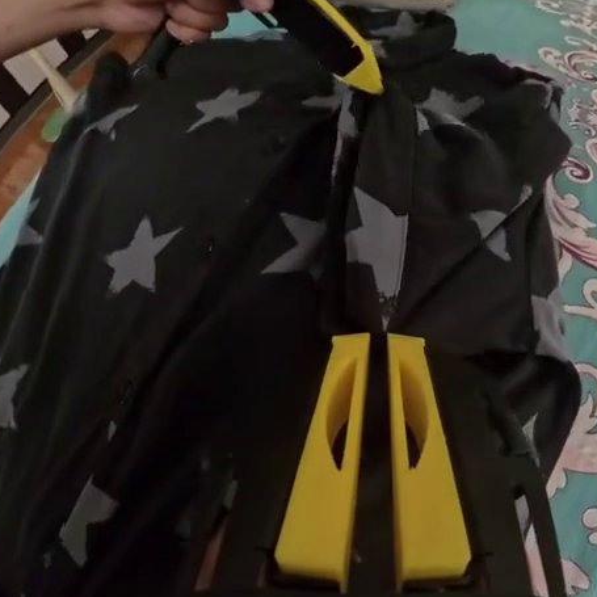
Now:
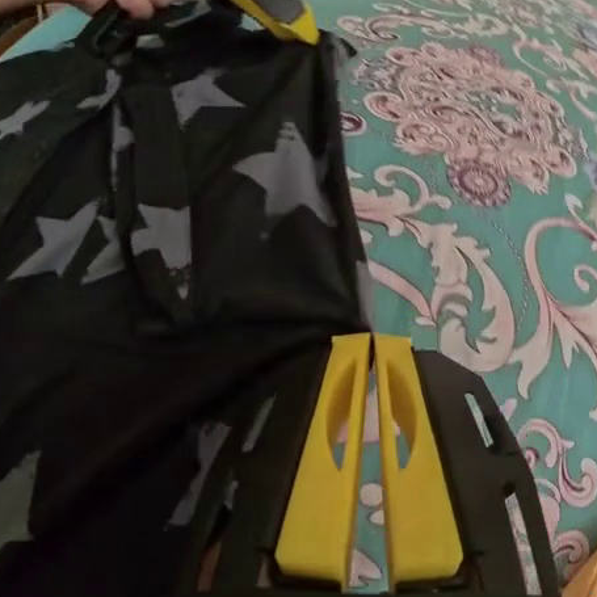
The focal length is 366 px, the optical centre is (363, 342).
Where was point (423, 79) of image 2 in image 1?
out of view
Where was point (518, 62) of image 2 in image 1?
out of view
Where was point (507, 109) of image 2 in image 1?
out of view
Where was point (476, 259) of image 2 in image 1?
out of view
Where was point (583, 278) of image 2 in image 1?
out of view
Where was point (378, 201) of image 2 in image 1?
out of view
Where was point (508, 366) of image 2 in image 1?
out of view
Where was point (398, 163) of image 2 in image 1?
out of view
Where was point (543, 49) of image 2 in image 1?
out of view
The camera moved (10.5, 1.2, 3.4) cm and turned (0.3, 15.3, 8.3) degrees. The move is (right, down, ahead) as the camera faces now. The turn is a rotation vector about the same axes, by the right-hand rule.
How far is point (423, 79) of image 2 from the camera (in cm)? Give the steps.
Same point in image 1: out of view, so can't triangulate
Depth ≈ 33.1 cm
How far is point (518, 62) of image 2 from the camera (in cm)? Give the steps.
Same point in image 1: out of view, so can't triangulate
Depth ≈ 38.4 cm
